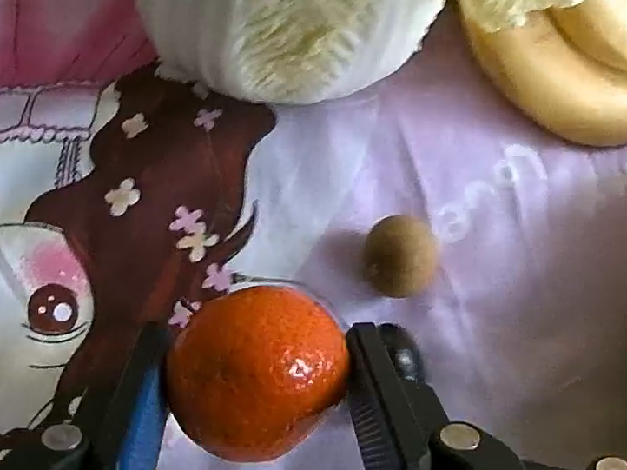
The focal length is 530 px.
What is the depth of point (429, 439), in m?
0.080
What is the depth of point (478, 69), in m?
0.211
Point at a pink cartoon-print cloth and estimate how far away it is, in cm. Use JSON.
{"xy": [474, 161], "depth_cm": 19.4}
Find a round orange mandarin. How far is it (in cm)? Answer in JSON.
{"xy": [254, 373], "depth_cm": 9.9}
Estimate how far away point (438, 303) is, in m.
0.177
